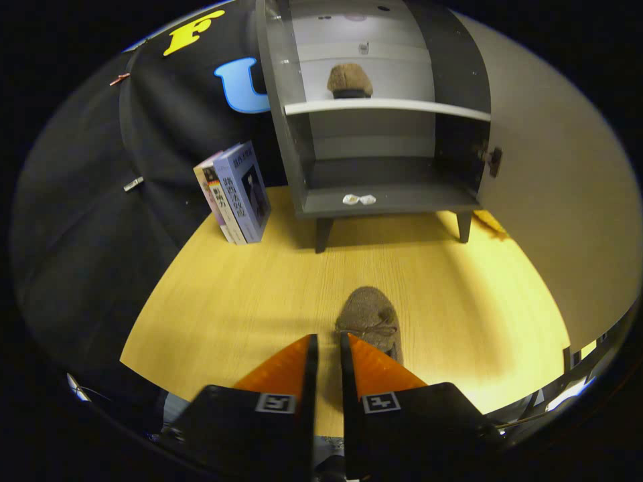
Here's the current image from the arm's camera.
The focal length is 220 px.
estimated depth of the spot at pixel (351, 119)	50.6 centimetres.
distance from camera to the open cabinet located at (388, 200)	36.8 centimetres.
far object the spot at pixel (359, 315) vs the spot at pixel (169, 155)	The spot at pixel (169, 155).
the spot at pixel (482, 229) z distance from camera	43.5 centimetres.
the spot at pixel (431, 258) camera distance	39.6 centimetres.
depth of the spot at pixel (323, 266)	42.7 centimetres.
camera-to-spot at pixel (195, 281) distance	43.9 centimetres.
